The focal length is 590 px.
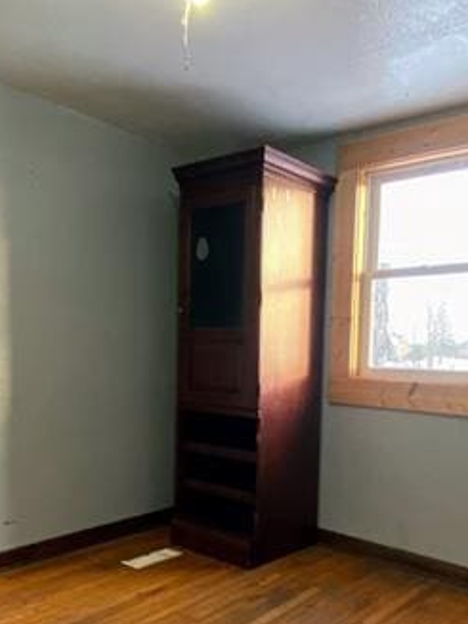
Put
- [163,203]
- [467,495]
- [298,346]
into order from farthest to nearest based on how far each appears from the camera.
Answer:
[163,203] > [298,346] > [467,495]

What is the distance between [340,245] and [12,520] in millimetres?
2256

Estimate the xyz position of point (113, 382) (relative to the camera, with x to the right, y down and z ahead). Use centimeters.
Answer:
(-68, 44, 345)

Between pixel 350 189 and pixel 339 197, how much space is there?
0.26ft

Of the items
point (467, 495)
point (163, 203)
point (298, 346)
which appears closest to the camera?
point (467, 495)

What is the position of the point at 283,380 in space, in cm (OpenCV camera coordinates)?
(27, 39, 308)

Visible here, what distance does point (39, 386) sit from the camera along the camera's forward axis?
3122 mm

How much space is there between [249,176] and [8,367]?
153cm

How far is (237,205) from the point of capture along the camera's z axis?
10.4 feet

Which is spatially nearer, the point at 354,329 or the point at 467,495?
the point at 467,495

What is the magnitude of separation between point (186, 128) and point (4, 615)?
8.64 ft

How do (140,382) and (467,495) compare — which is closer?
(467,495)

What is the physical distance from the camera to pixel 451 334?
2869 millimetres

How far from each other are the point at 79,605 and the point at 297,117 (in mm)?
2599

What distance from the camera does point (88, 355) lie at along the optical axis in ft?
11.0

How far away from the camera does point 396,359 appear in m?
3.09

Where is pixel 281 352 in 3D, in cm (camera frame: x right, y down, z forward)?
(26, 23, 308)

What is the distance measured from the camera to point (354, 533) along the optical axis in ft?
10.1

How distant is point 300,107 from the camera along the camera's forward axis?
10.1 feet

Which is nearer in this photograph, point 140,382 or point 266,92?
point 266,92

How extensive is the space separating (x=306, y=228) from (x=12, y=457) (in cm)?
193

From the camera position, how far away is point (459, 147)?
291 centimetres

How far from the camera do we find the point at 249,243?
305cm
